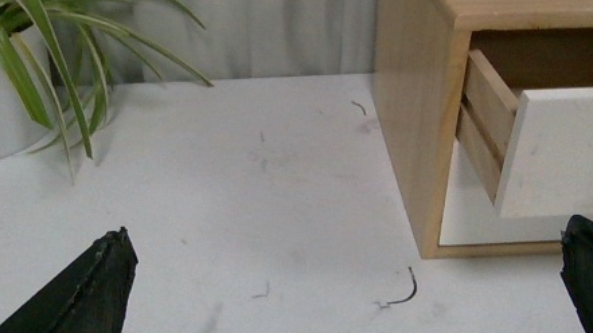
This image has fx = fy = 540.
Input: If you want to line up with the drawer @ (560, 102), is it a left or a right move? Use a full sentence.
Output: To center on the drawer, the arm must translate right.
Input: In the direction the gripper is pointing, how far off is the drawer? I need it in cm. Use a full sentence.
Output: Along the gripper's pointing direction, the drawer lies ahead of the fingertips by 15 cm.
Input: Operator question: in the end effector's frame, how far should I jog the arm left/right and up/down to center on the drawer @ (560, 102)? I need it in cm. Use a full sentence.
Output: It's 13 cm to the right and 6 cm down in the gripper's frame.
